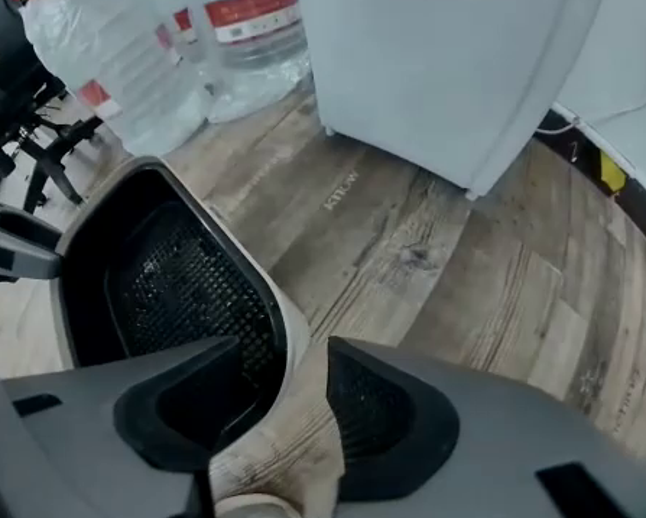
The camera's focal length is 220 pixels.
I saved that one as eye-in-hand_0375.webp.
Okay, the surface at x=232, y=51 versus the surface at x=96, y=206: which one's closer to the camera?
surface at x=96, y=206

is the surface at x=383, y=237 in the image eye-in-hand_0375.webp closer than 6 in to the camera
No.

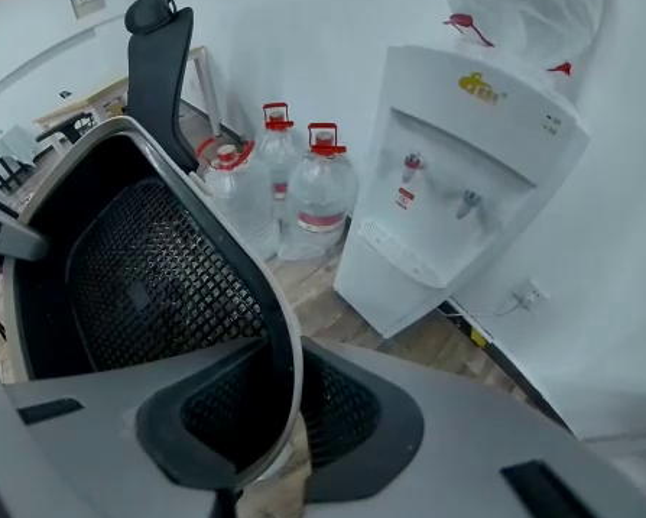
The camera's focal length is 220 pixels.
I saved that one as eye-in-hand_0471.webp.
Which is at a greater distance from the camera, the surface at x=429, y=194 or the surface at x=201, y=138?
surface at x=201, y=138

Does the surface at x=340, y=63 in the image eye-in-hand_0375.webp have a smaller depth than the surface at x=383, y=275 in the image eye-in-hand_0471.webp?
Yes.

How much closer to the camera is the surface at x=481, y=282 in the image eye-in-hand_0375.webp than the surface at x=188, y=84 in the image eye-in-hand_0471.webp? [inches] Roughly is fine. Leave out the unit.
42

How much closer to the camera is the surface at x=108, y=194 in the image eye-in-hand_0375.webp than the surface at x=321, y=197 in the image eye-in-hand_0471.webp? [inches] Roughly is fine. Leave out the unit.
24

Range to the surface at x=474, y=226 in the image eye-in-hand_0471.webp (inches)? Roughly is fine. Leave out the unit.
14

